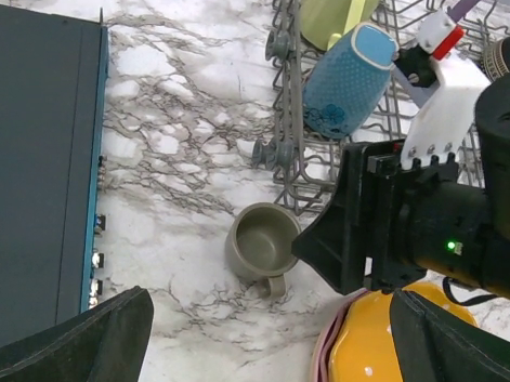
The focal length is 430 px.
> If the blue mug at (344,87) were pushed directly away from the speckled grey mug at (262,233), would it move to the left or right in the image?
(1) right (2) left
(1) right
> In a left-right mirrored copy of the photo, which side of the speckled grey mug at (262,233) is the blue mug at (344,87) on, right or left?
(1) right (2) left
(2) left
